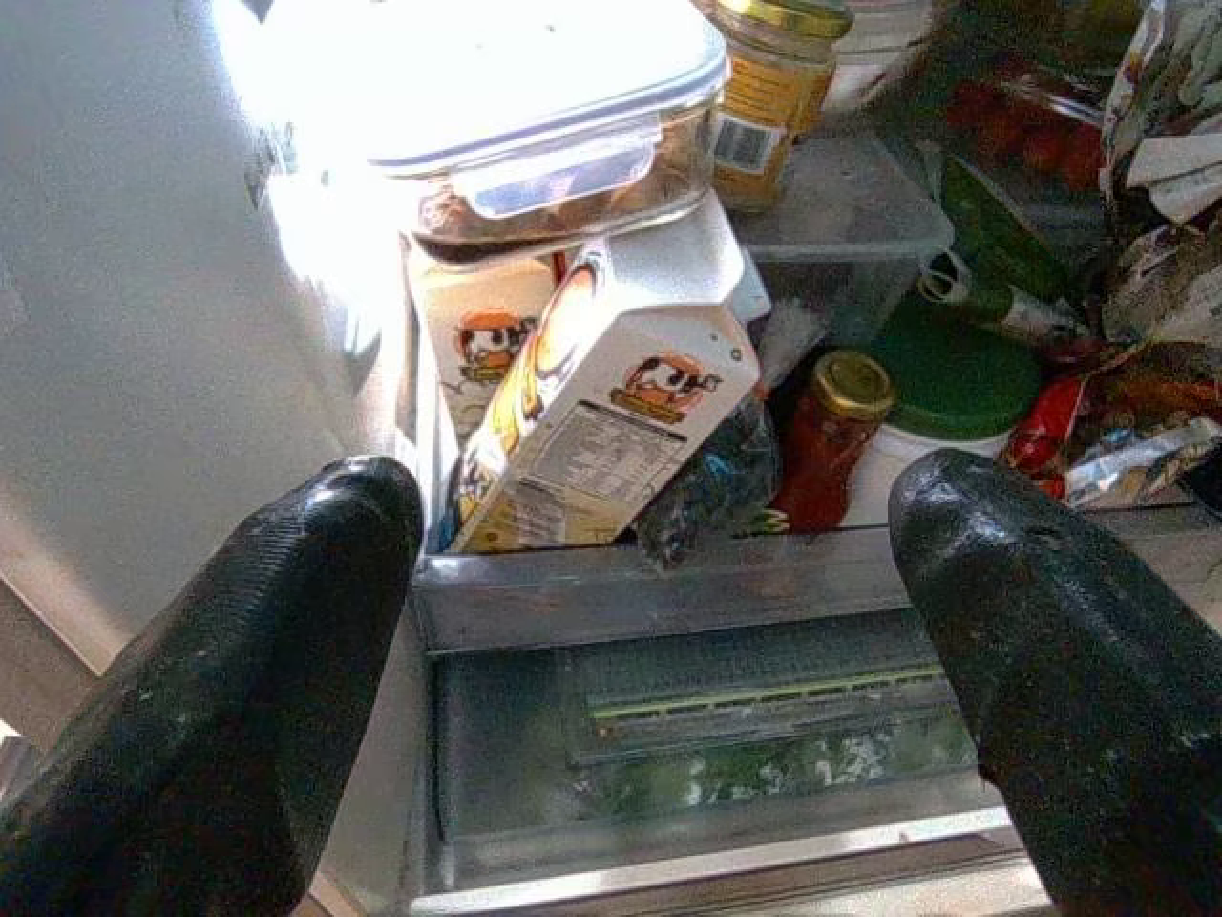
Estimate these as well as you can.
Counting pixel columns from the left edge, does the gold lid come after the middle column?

yes

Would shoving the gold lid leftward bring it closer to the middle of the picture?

yes

